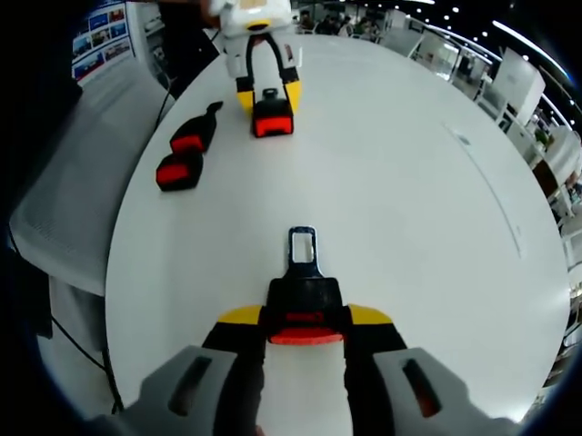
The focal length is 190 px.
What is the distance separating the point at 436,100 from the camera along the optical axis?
36.3 cm

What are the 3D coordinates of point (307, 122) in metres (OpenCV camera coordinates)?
(0.015, -0.144, 0.247)

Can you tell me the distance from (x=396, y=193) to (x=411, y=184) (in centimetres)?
3.1

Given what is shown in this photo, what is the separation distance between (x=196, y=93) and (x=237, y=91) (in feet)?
0.83

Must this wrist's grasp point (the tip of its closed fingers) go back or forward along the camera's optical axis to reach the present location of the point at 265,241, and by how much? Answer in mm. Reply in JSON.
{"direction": "forward", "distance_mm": 37}

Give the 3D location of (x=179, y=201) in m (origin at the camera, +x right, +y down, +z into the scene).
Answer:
(-0.129, -0.024, 0.183)

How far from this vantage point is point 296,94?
0.705 feet

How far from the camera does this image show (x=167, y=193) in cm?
18.9

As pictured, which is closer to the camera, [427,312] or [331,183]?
[427,312]

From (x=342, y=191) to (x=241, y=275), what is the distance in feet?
0.41

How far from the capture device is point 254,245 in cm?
16.0

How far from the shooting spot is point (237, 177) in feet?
0.65

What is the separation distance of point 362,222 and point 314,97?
25.5 cm

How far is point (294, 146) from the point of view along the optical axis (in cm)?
22.0

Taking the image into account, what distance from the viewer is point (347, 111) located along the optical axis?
0.879 ft

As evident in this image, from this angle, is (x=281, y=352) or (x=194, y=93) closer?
(x=281, y=352)

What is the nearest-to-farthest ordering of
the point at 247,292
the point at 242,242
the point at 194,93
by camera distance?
the point at 247,292 → the point at 242,242 → the point at 194,93

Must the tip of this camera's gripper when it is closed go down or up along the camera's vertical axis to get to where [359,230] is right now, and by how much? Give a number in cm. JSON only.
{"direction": "up", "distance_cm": 5.6}

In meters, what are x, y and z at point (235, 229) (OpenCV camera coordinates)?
(-0.056, 0.005, 0.168)

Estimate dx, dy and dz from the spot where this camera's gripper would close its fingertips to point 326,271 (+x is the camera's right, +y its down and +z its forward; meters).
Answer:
(0.020, -0.023, 0.024)

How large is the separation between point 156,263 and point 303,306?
0.15 metres

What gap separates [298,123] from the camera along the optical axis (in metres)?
0.25

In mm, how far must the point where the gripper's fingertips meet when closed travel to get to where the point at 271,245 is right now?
61

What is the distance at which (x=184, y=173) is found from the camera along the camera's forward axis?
17.0 centimetres

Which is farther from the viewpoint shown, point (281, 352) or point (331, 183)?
point (331, 183)

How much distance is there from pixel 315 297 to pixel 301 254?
49 millimetres

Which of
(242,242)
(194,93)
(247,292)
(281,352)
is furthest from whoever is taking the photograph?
(194,93)
